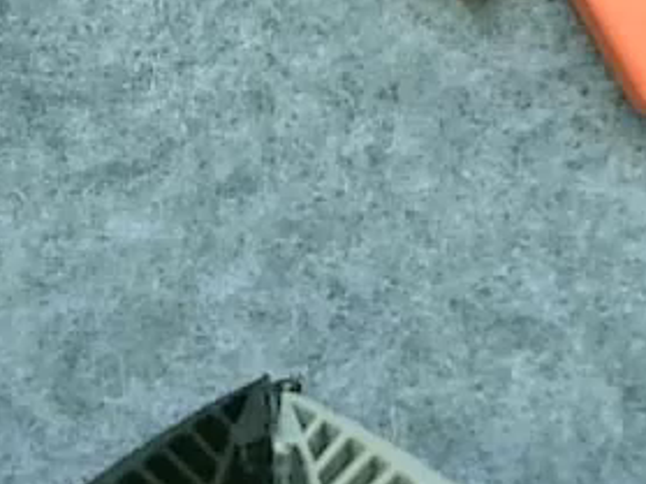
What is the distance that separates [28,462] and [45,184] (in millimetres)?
37

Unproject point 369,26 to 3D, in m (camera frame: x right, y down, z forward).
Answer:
(0.006, -0.028, 0.135)

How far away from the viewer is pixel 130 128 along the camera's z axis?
138mm

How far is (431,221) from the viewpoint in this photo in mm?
133

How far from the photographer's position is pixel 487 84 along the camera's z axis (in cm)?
13.3

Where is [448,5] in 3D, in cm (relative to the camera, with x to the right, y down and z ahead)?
(1.6, -3.0, 13.4)

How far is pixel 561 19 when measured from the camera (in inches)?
5.21

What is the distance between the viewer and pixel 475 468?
0.13 meters

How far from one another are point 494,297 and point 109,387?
5.1 centimetres

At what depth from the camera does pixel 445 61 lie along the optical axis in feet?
0.44

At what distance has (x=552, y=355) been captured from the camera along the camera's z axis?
0.13 meters

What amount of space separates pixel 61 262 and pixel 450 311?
5.2 centimetres

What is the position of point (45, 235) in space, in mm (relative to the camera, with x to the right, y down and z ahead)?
(-37, -1, 139)

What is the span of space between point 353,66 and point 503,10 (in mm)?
20

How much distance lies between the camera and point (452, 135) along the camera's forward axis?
0.13 meters

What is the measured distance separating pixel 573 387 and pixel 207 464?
0.05 metres

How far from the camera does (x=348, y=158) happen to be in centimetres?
13.5

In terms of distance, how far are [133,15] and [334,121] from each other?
3.1 cm
